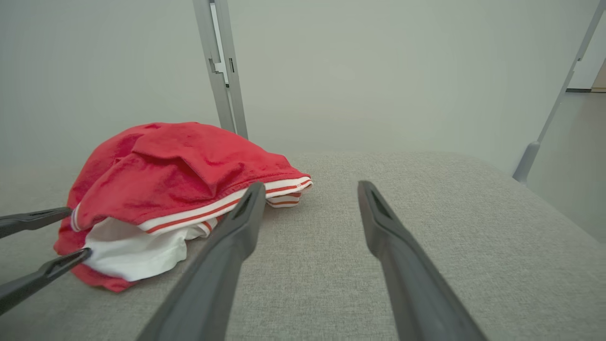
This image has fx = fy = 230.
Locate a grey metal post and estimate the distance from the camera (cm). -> (x=222, y=71), 64 centimetres
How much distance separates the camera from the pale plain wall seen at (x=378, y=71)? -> 64 centimetres.
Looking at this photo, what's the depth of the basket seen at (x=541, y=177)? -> I can't spot any basket.
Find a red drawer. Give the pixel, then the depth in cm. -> I'd need a view that shows the red drawer, and this one doesn't.
